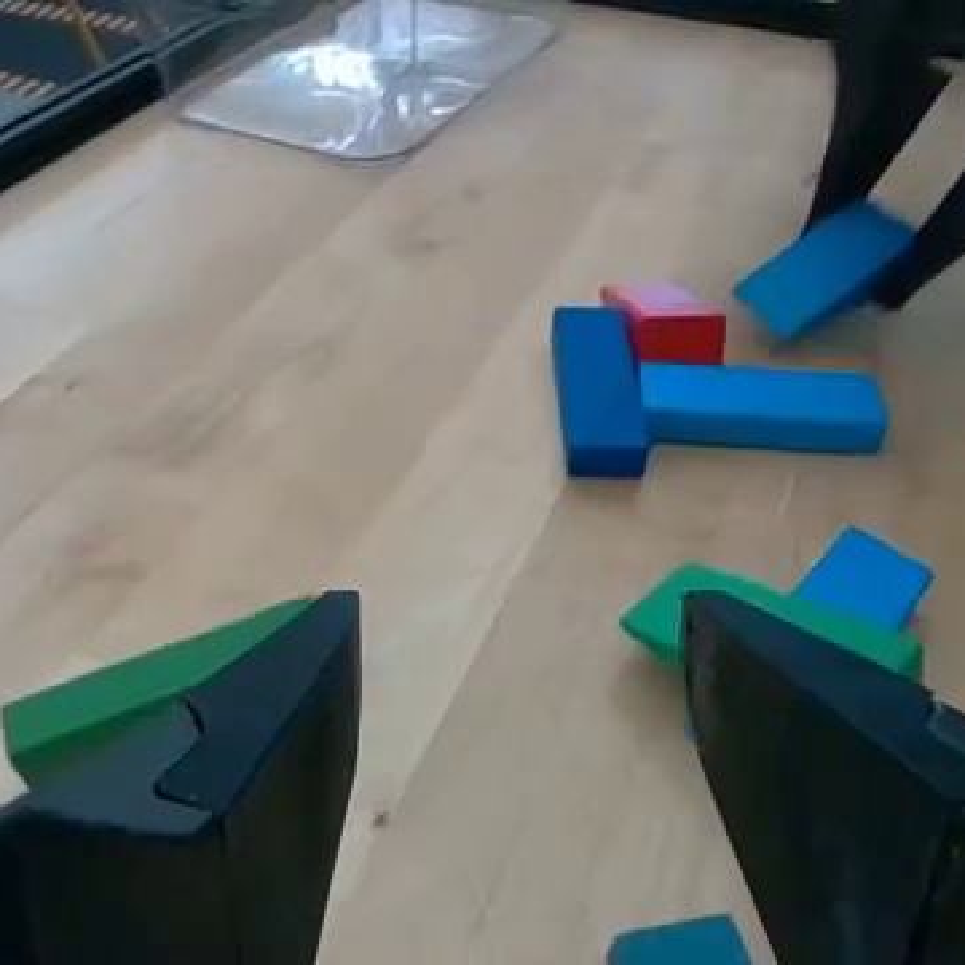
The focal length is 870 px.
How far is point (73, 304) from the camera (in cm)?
34.0
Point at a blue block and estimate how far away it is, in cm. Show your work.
Location: (821, 272)
Opposite edges: (762, 322), (896, 219)
Size in the image = sqrt((896 - 762)^2 + (322 - 219)^2) = 169 px
Real size ≈ 5.9 cm
Depth = focal length * real size / size in the image = 870 * 5.9 / 169 = 30.4 cm
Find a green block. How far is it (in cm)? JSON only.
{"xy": [65, 719], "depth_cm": 18.8}
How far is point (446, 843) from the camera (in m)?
0.192
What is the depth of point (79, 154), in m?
0.429
